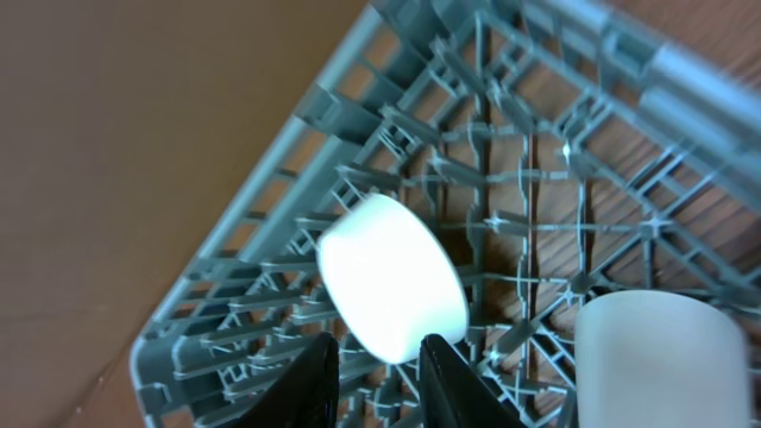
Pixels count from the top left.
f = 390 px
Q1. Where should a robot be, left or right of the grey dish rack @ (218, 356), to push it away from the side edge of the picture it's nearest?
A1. left

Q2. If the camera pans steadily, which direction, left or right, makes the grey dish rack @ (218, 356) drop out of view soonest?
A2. right

